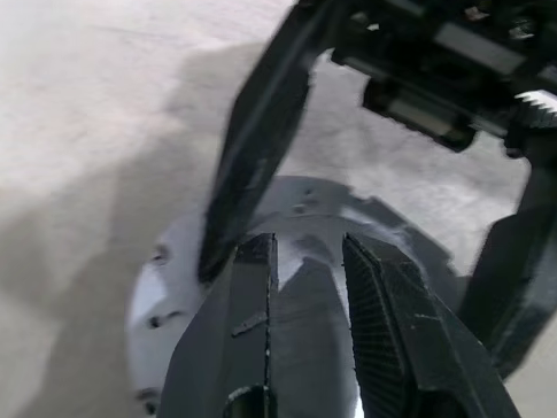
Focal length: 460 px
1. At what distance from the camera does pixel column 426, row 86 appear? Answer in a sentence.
The depth of pixel column 426, row 86 is 126 mm.
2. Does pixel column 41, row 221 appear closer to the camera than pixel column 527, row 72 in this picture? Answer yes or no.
No
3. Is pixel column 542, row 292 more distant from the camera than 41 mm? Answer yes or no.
Yes
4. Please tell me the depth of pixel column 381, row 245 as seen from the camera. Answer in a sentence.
The estimated depth of pixel column 381, row 245 from the camera is 93 mm.
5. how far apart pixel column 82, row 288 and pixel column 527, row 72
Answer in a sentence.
Going straight from pixel column 82, row 288 to pixel column 527, row 72 covers 136 mm.
